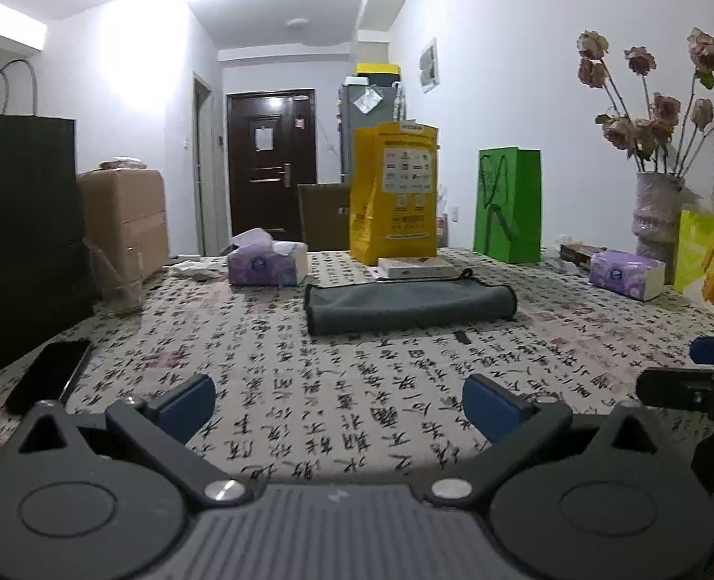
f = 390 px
What's the distance from my viewpoint to the tabletop at (342, 378), in metres?
=> Around 0.38m.
Taking the point at (547, 69) as the reference, how far behind it is the point at (215, 19) in depth, in metres?
=> It's 2.02m deeper.
What's the distance from my viewpoint to the point at (479, 291), in metres?
=> I'd say 0.56m.
depth check: the point at (373, 117) vs the point at (429, 85), which is farther
=> the point at (373, 117)
